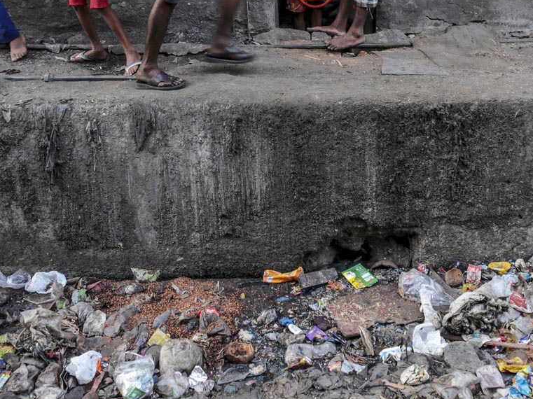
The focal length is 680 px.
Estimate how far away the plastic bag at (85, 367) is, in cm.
294.1
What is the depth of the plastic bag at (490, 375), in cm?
285.5
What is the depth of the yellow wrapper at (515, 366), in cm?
292.1
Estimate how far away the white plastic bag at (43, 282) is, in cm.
350.6
